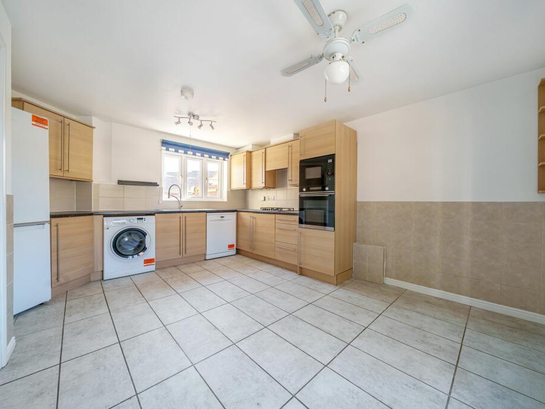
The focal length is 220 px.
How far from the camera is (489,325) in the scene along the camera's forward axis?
1851mm

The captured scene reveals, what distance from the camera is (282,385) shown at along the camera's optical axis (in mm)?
1286

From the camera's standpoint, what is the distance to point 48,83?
2625 mm

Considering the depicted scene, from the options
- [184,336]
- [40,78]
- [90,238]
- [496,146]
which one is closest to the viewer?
[184,336]

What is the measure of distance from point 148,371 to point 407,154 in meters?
3.34

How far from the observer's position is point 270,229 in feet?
12.5

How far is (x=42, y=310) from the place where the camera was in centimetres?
224

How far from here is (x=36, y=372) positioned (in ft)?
4.75

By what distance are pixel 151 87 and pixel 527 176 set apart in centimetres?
407

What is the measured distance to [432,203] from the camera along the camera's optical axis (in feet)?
8.29

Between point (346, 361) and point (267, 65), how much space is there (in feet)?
8.39

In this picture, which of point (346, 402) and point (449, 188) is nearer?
point (346, 402)

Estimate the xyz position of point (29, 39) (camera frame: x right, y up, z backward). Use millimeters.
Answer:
(-1970, 1347, -1908)

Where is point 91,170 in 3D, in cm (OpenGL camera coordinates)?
(-262, 49, -336)

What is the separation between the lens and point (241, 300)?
2.42 meters

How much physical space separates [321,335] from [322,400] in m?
0.60

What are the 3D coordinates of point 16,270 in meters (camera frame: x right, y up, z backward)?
(-2.32, -0.61, -2.14)

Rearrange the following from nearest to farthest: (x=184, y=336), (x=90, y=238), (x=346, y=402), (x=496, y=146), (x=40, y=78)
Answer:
(x=346, y=402) < (x=184, y=336) < (x=496, y=146) < (x=40, y=78) < (x=90, y=238)

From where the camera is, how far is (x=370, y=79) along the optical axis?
2224 mm

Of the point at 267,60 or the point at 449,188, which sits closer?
the point at 267,60

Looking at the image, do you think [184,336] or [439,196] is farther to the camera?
[439,196]

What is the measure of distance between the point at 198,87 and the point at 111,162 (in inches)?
89.2

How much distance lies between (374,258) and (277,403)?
228cm
